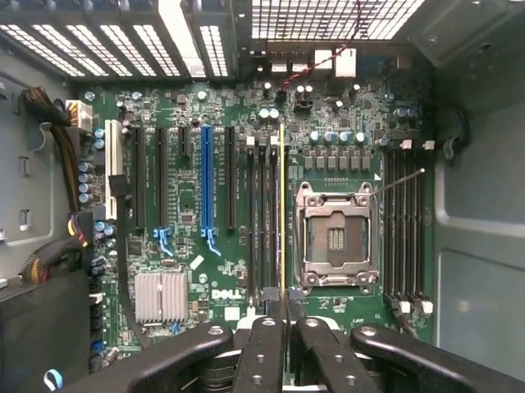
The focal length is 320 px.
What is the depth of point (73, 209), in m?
0.284
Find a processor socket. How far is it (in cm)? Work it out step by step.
Position in the image: (336, 228)
Endpoints: (336, 193), (336, 285)
Size in pixels = 285 − 193 = 92 px
Real size ≈ 8.2 cm
Depth = focal length × real size ÷ size in pixels = 320 × 8.2 ÷ 92 = 28.5 cm
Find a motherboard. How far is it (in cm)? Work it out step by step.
Position in the image: (257, 182)
Endpoints: (93, 213), (431, 198)
Size in pixels = √((431 − 93)² + (213 − 198)²) = 338 px
Real size ≈ 30.6 cm
Depth = focal length × real size ÷ size in pixels = 320 × 30.6 ÷ 338 = 29.0 cm
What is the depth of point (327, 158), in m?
0.289
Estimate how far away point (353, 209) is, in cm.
28.9
